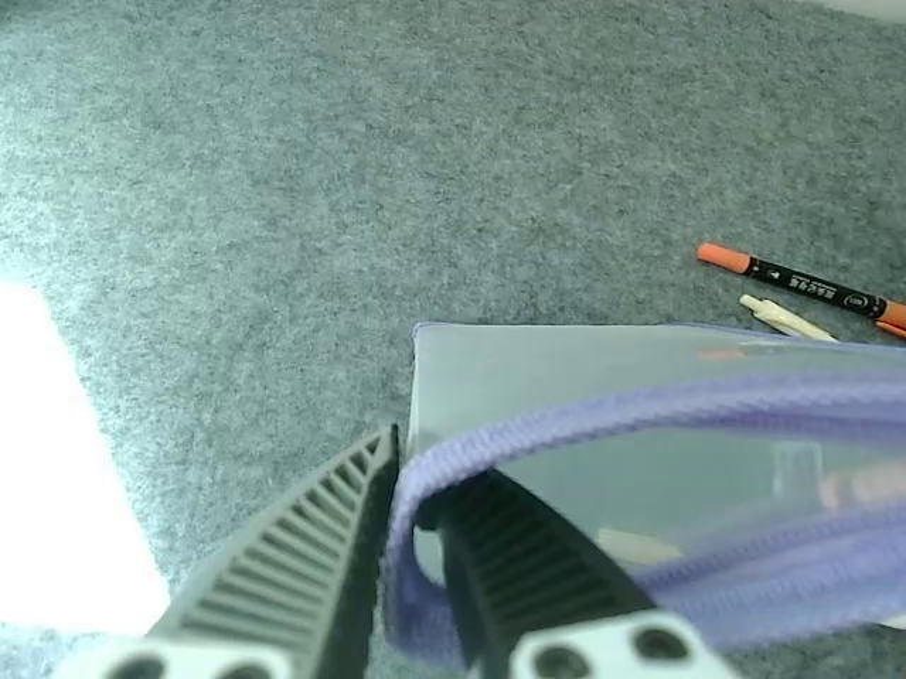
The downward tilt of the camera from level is 67 deg.
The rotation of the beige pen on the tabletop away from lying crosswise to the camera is 33 deg.
